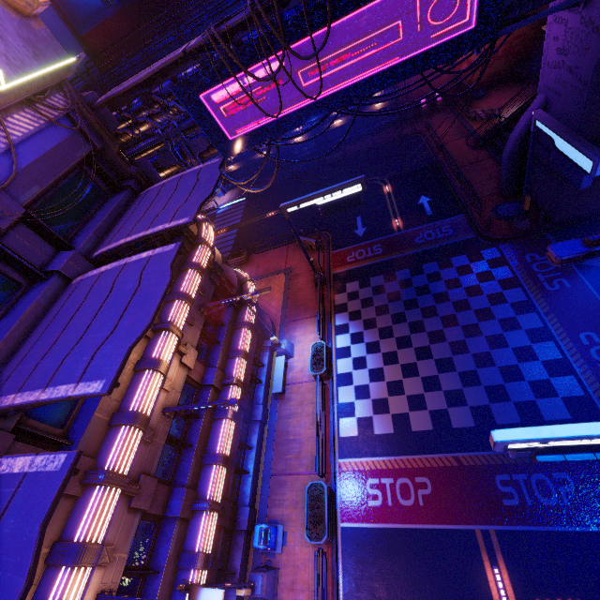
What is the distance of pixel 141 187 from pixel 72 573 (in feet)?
40.5

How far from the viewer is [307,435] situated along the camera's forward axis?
641 inches

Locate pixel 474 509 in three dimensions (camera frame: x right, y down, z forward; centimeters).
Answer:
(698, 836, 1197)

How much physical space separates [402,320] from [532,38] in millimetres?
33595

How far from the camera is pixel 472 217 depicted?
21.7m

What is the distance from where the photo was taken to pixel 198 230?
1588 centimetres

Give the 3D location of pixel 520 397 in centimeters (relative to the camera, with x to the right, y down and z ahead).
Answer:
(1012, 445, 1376)

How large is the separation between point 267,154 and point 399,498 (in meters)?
19.2

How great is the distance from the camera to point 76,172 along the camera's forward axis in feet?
35.6

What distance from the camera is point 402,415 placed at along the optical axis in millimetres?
15234

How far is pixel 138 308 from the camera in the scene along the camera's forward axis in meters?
6.36

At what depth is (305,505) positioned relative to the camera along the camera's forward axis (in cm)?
1421

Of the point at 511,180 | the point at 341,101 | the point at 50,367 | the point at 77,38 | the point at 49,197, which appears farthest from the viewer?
the point at 77,38

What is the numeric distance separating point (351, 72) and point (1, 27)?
40.3ft

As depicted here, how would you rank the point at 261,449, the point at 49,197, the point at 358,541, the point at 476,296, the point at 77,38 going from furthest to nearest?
the point at 77,38
the point at 476,296
the point at 261,449
the point at 358,541
the point at 49,197

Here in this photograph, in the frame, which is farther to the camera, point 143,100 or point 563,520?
point 143,100

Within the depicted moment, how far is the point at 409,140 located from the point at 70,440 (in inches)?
1469

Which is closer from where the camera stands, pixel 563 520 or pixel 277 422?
pixel 563 520

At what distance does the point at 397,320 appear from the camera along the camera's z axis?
18.9 m

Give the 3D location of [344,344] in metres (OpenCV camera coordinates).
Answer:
(2.87, 2.87, 19.31)

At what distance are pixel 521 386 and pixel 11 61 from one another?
21559 millimetres

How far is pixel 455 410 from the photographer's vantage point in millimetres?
14469

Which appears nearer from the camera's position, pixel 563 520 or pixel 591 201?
pixel 563 520
